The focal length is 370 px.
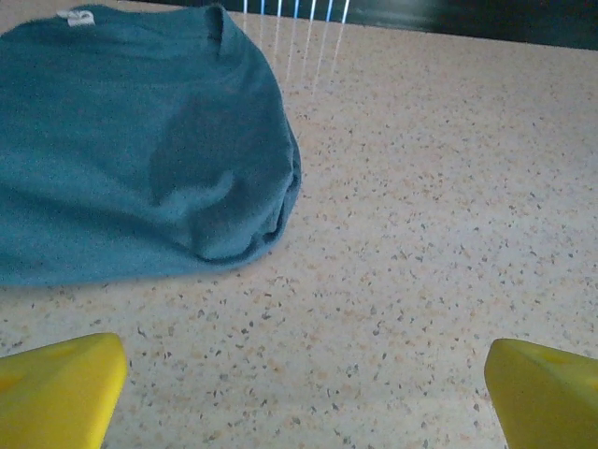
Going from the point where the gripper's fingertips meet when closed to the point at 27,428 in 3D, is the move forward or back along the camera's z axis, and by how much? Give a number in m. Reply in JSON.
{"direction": "back", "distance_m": 0.029}

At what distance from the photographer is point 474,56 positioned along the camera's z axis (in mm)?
401

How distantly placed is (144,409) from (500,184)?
0.848 feet

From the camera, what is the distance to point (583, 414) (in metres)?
0.063

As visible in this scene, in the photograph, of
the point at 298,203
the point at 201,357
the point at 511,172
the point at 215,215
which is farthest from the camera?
the point at 511,172

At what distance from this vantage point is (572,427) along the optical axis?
0.065 m

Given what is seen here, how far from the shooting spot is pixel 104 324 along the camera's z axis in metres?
0.160

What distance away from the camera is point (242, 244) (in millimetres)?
180

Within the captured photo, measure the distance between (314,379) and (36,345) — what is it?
0.118 m

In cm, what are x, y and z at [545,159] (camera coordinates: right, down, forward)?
(19.8, -5.2, 29.0)

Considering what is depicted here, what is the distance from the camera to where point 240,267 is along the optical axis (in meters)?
0.188

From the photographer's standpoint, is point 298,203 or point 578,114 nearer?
point 298,203

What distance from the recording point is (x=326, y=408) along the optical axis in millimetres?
150

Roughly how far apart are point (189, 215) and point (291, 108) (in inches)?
5.69

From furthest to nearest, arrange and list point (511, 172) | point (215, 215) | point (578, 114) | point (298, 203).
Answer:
point (578, 114) → point (511, 172) → point (298, 203) → point (215, 215)

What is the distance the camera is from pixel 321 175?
0.241 metres

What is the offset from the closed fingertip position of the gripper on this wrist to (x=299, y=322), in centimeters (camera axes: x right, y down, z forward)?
(-0.1, 1.2, 8.0)

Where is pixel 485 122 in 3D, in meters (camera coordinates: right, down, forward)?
(0.162, -0.089, 0.314)

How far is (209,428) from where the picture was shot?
0.140 metres

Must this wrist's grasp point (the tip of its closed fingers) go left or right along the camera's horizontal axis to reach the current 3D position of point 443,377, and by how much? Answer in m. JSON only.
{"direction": "right", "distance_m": 0.065}

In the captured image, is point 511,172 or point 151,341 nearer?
point 151,341

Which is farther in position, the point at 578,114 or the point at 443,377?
the point at 578,114

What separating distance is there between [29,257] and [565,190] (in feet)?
1.103

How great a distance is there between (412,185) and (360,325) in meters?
0.113

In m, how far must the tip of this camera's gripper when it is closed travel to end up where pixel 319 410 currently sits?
0.071

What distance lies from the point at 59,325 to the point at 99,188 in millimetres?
64

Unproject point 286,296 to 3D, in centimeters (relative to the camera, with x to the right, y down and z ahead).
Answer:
(-0.6, 3.6, 18.1)
